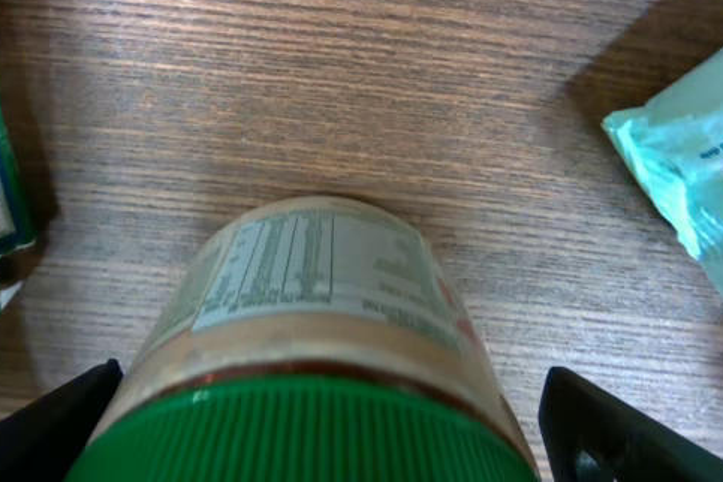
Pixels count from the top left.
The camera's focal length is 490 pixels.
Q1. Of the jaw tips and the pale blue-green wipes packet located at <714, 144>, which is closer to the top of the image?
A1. the pale blue-green wipes packet located at <714, 144>

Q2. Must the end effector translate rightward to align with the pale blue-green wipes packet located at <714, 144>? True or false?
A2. true

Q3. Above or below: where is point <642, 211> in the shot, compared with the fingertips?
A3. above

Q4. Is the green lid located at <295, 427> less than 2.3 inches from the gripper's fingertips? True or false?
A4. true

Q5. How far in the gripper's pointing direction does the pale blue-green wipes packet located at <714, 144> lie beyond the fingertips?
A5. 1.1 centimetres

